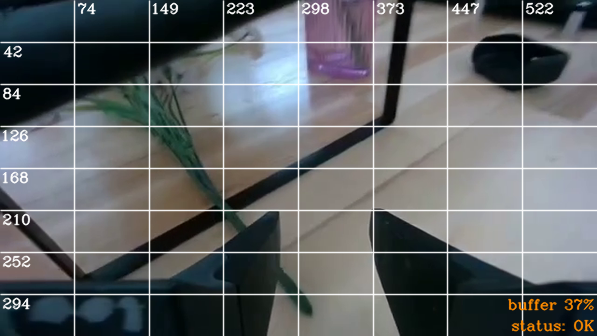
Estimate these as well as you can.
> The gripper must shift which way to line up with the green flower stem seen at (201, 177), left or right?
Easy: left.
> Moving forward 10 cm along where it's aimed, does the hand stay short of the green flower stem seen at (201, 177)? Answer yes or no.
no
